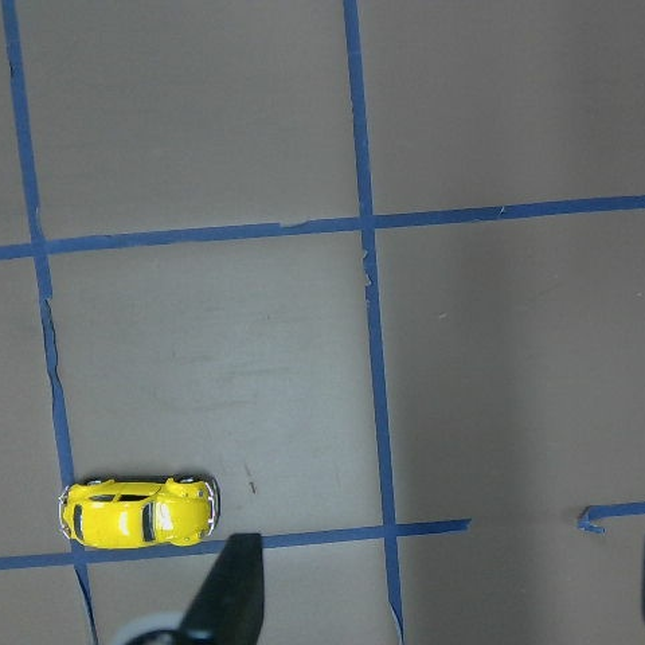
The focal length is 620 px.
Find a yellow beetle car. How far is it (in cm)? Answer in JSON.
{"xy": [105, 513], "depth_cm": 44.5}
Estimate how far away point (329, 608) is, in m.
0.494
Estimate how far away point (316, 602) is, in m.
0.493
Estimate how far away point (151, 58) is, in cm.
44.5
